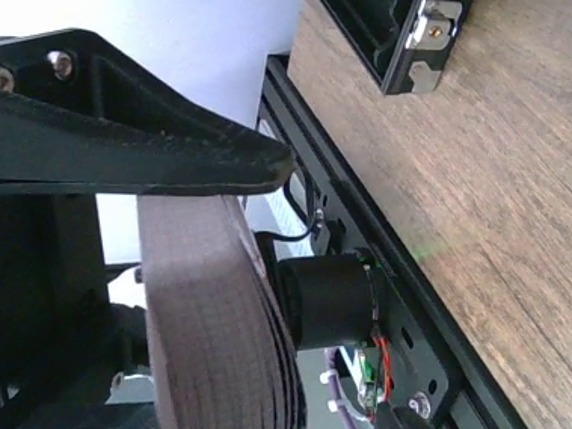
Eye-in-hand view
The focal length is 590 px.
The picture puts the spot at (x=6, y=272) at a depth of 5.9 inches.
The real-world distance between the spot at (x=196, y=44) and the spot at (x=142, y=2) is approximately 2.6 inches.
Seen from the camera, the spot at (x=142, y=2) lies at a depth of 21.2 inches.
